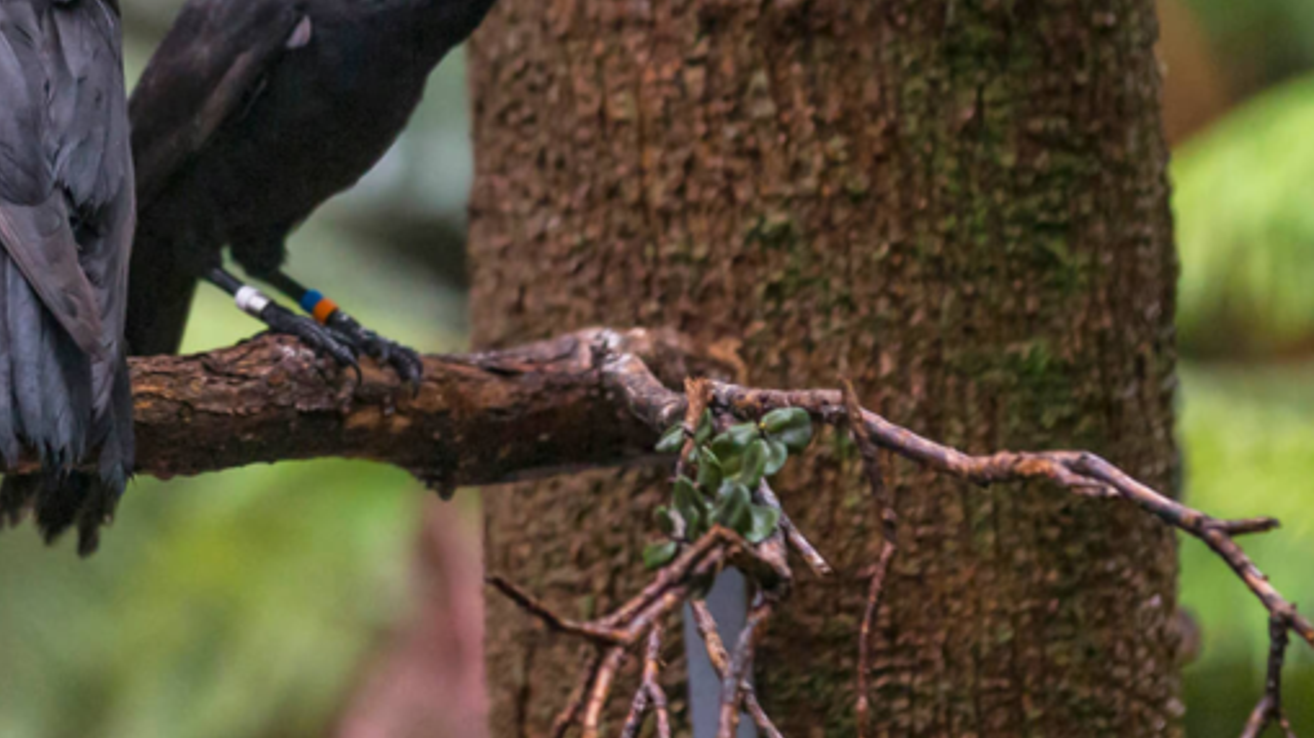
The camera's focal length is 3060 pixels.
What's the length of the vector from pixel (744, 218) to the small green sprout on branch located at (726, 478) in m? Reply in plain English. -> About 0.43 meters, straight-line.
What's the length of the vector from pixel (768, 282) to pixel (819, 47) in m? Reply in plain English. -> About 0.15 meters, straight-line.
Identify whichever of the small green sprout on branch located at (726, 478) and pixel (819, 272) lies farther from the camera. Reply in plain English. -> That would be pixel (819, 272).
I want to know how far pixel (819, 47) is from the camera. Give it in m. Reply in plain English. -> Roughly 1.85 meters from the viewpoint.
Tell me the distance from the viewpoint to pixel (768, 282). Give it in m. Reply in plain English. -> Looks like 1.85 meters.
